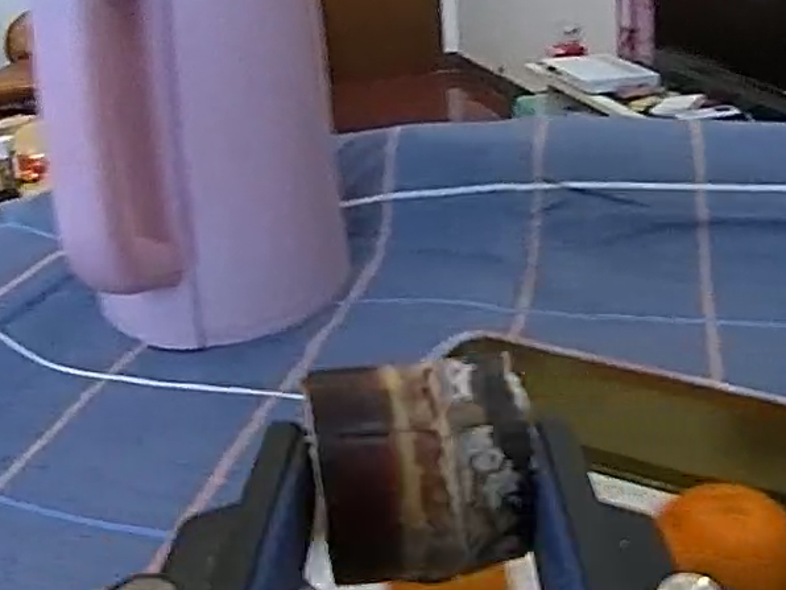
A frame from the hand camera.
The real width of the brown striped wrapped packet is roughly 2.8 centimeters.
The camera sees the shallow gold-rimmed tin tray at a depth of 23.6 centimeters.
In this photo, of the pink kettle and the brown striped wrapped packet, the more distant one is the pink kettle.
